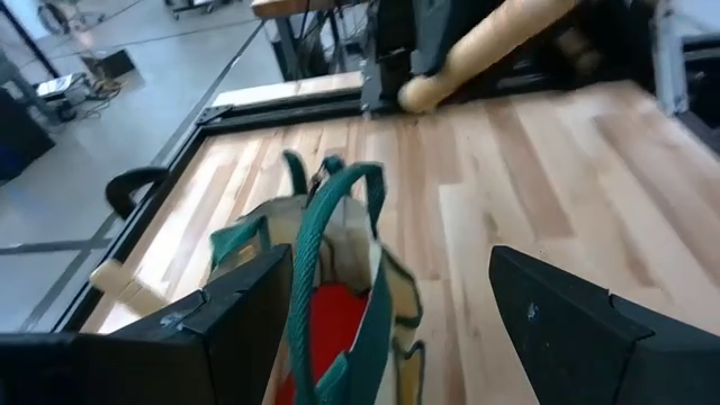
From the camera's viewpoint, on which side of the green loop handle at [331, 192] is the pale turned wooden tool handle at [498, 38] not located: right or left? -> left
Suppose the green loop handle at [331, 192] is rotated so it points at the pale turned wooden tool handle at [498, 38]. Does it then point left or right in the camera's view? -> right
